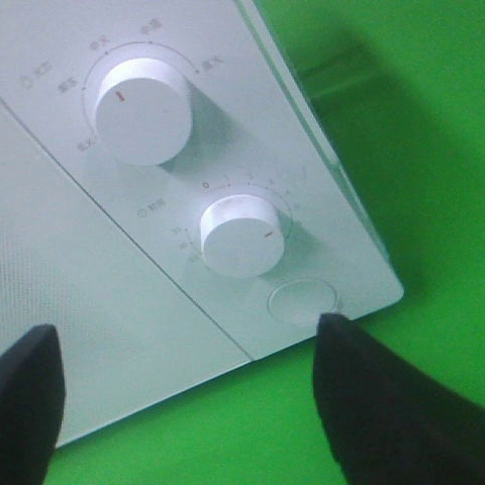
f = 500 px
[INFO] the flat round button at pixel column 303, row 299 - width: 35mm.
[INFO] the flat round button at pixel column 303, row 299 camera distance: 258mm.
